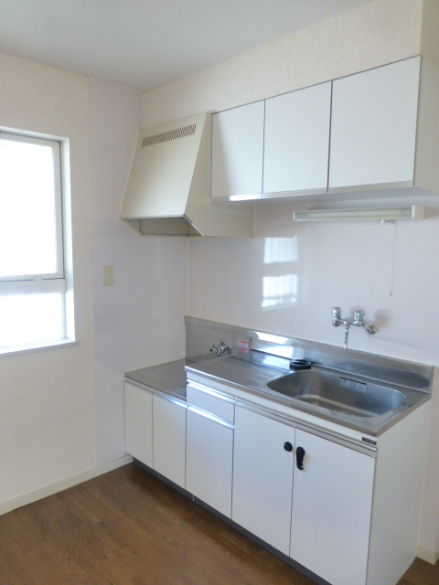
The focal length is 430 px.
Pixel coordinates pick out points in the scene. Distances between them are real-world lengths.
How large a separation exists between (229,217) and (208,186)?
0.24 meters

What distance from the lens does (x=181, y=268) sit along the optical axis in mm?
3297

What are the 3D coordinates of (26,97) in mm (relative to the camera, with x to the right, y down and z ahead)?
(-1080, -1096, 2434)

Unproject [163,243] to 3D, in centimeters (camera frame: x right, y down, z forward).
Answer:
(-41, -36, 316)

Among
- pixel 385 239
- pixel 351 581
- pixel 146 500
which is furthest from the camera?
pixel 146 500

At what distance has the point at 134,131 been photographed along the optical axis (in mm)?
2943

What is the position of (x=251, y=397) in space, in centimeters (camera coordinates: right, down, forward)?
(16, 52, 217)

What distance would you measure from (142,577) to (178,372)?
128cm

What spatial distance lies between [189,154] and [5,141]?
1.06 m

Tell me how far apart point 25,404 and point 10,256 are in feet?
2.91

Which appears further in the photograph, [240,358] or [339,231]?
[240,358]

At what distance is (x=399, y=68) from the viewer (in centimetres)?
171

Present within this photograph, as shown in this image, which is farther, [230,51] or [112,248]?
[112,248]

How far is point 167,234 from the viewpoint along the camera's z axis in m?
3.10

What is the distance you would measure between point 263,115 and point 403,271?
1051mm

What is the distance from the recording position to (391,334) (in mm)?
2209

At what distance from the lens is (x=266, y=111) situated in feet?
7.18

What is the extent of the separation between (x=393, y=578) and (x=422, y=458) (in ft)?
1.81

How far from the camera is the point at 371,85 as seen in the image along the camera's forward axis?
5.89 feet

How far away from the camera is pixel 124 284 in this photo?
2979mm

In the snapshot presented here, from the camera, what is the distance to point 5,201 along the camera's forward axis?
2.53 meters

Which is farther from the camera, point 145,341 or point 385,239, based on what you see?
point 145,341

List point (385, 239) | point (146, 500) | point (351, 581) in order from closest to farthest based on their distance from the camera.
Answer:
point (351, 581), point (385, 239), point (146, 500)
